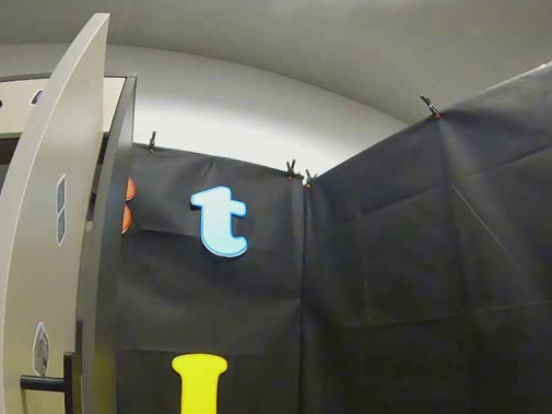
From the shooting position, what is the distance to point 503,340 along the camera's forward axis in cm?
59.6

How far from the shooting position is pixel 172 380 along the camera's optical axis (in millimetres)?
861

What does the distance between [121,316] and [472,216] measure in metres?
1.009

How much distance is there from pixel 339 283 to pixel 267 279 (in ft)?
0.856

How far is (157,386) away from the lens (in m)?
0.833

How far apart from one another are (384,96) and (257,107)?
113.0 centimetres

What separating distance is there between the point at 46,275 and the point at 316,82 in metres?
2.480

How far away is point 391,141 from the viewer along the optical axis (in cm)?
115.3

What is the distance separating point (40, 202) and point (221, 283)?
37.98 inches

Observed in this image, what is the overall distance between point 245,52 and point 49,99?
2203 millimetres

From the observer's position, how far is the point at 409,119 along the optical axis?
269.1 centimetres

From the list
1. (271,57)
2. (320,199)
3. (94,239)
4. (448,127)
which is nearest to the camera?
(94,239)

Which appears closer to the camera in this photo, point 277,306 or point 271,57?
point 277,306

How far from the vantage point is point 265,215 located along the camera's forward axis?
53.69 inches

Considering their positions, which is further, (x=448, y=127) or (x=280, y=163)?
(x=280, y=163)

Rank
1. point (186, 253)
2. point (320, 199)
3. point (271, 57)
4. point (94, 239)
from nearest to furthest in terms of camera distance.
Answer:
point (94, 239) < point (186, 253) < point (320, 199) < point (271, 57)

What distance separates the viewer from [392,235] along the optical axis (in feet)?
3.322

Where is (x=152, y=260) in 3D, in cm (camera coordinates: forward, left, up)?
(102.3, 38.3, -17.9)

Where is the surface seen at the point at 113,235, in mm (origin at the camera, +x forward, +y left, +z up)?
(493, 248, -40)

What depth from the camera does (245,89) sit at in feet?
6.589

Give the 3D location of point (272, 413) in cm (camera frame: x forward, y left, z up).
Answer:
(96.9, -0.4, -76.8)

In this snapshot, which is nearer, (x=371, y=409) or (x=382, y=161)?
(x=371, y=409)

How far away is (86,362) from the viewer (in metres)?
0.305
